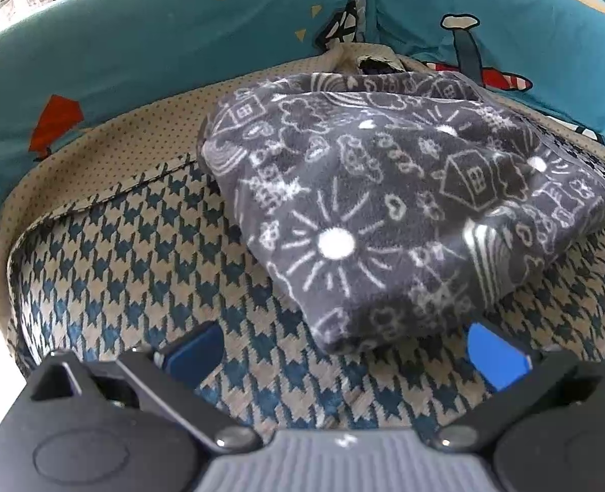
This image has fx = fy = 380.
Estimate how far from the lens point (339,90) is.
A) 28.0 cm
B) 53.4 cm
A
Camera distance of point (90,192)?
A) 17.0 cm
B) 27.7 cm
B
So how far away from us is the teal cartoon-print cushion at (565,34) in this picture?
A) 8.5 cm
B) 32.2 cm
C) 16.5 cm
B
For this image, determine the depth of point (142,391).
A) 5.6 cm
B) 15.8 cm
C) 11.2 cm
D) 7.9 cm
D
